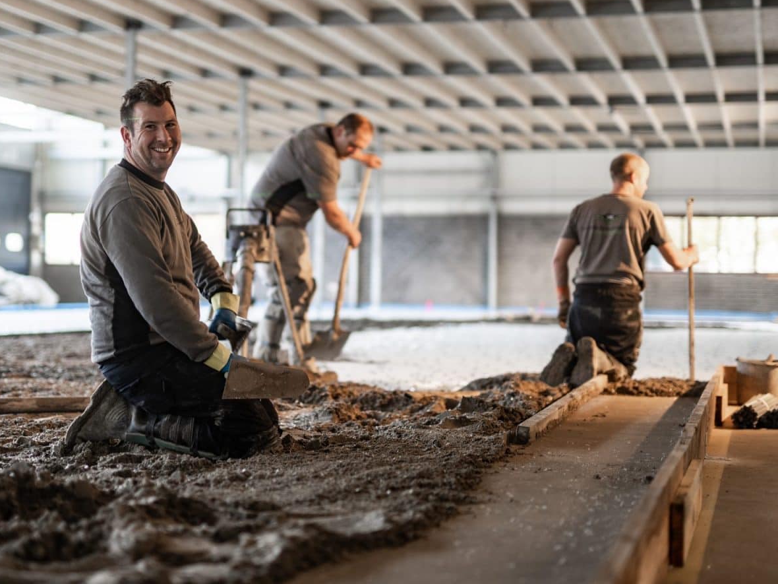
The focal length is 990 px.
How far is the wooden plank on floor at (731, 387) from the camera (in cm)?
650.0
